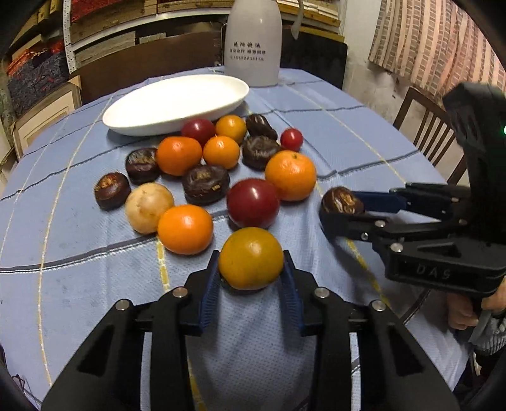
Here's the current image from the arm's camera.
Q1. What is the Euclidean distance between the large orange at (291,175) and the blue checked cloth at (95,269)? [cm] Just the number.
A1. 18.6

Q2. Tell me if the yellow-orange fruit at (250,258) would slide into a 2 cm opening without touching the sides. Yes or no?
A2. no

Q3. hey which is further back, the tall white thermos at (253,43) or the blue checked cloth at (95,269)
A3. tall white thermos

Q4. Which is further into the scene, the empty white oval plate at (177,103) or the yellow-orange fruit at (250,258)?
A4. empty white oval plate

